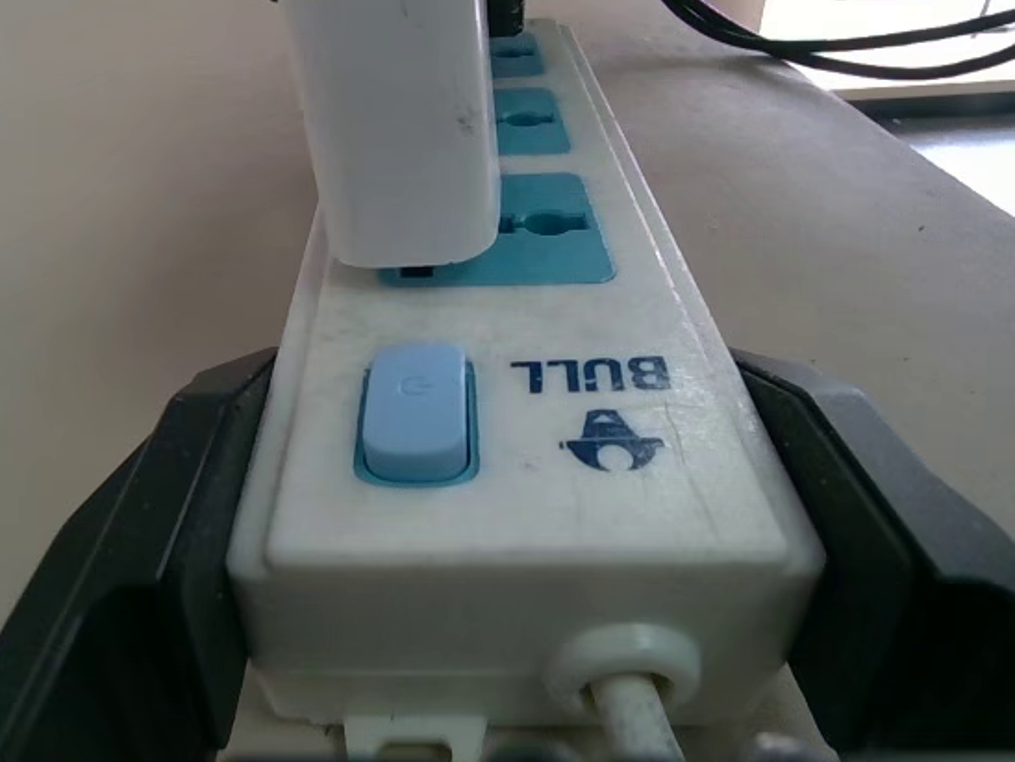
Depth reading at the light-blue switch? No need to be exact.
approximately 3 inches

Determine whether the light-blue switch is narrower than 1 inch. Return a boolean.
true

